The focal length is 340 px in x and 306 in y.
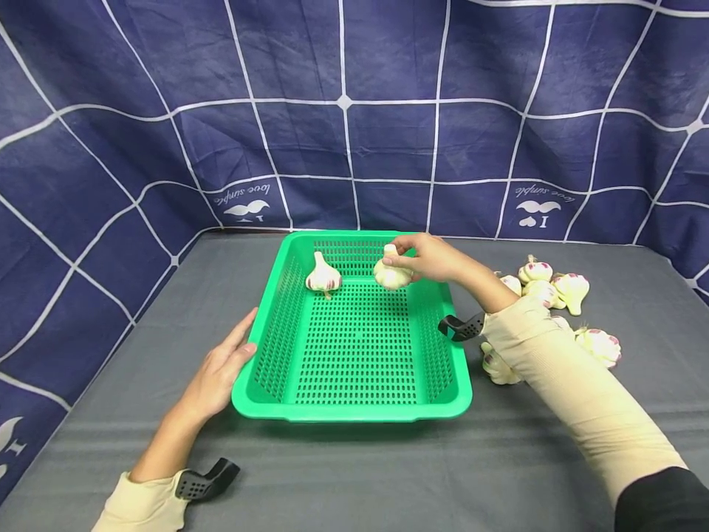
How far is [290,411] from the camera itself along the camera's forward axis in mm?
357

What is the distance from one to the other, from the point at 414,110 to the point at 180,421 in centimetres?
57.1

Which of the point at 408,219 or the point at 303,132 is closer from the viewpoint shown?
the point at 303,132

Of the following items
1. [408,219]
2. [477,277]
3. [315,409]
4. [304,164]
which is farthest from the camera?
[408,219]

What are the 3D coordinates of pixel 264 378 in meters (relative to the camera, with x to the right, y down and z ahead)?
(-0.111, 0.156, 0.433)

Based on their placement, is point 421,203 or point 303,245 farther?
point 421,203

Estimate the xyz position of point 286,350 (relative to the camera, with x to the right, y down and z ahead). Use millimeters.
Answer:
(-99, 137, 503)

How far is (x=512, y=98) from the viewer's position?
51.5cm

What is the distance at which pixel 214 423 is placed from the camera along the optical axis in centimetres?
46.5

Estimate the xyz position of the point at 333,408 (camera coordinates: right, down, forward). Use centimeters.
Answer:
(-2.1, 16.6, 35.7)

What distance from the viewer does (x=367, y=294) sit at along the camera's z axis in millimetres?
621

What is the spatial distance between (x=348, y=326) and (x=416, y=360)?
0.13 m

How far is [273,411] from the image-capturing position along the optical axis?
0.36 metres

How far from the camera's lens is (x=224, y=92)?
21.66 inches

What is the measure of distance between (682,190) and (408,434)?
0.66m

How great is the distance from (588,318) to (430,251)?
0.36 meters

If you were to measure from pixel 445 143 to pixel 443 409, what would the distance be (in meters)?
0.47

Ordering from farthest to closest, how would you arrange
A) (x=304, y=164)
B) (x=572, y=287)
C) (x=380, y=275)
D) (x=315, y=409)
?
(x=304, y=164), (x=572, y=287), (x=380, y=275), (x=315, y=409)

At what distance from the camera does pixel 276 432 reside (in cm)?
44.7

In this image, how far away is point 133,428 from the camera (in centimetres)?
45.3

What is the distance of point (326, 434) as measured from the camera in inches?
17.27

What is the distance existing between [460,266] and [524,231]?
39.8 centimetres

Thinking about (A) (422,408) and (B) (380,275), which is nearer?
(A) (422,408)
